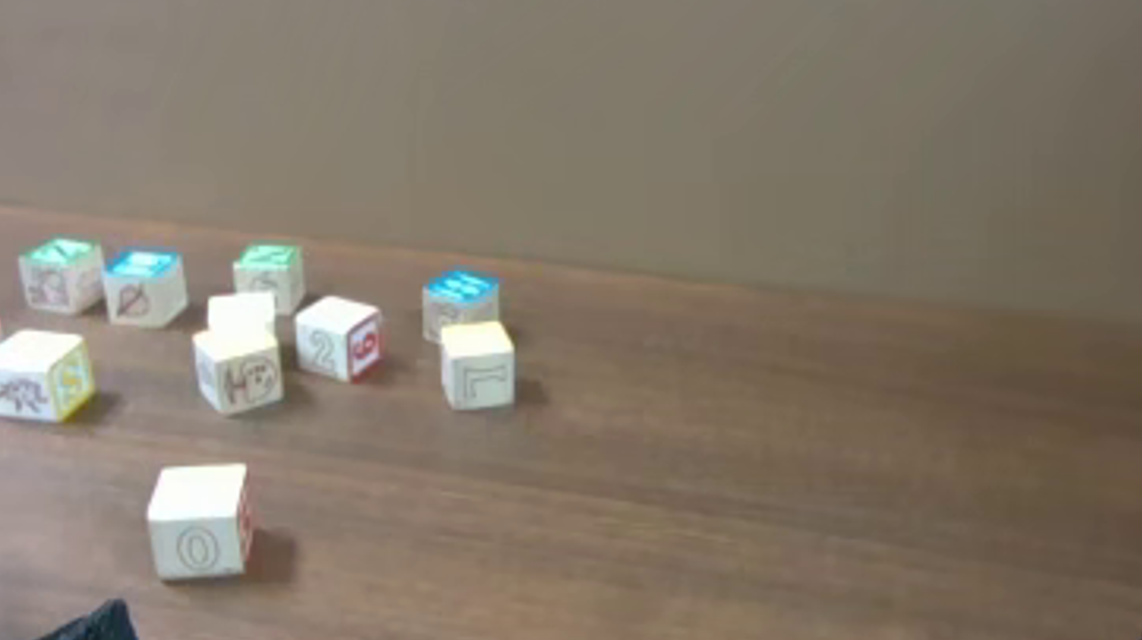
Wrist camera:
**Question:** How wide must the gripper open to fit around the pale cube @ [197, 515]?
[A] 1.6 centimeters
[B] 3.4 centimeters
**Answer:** B

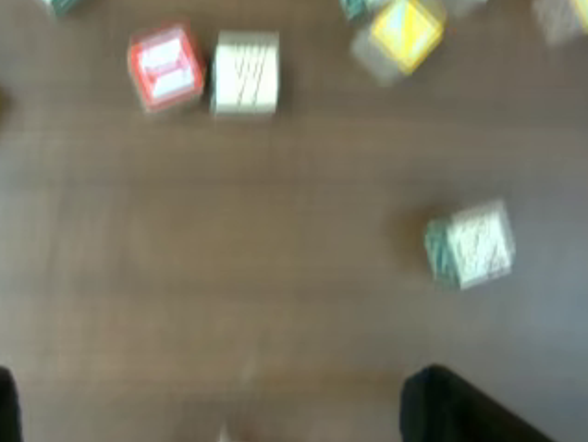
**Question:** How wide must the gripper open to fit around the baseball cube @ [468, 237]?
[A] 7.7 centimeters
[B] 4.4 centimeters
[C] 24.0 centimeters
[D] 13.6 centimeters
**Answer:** B

